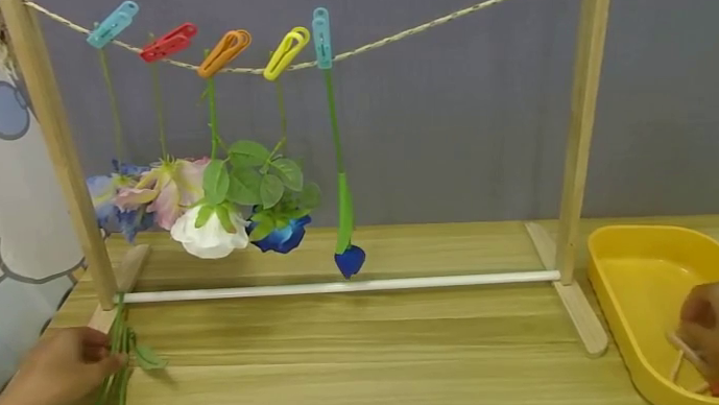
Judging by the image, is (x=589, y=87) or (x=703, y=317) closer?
(x=589, y=87)

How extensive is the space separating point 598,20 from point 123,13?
38.9 cm

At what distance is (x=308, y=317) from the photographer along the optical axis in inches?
24.48

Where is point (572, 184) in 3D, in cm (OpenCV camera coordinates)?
(22.7, -2.2, 50.7)

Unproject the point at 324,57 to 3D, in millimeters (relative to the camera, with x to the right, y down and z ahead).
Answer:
(-31, -140, 395)

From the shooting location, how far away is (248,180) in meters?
0.497

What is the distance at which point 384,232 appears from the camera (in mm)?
724

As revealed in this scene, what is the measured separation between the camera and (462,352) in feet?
1.896

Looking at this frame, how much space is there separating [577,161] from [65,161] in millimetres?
516

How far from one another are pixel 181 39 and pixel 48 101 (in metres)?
0.153

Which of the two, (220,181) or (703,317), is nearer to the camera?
(220,181)

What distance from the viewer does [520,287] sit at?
0.633 m

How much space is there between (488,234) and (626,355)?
23.4cm

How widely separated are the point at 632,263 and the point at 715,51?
293mm

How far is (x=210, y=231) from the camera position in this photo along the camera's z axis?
1.601 ft

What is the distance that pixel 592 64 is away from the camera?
0.398 m

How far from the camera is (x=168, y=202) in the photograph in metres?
0.507

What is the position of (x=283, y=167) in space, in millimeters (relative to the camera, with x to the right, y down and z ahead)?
(-77, -39, 471)

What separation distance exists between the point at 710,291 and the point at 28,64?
0.688 meters

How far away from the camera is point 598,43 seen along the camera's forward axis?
1.257 ft
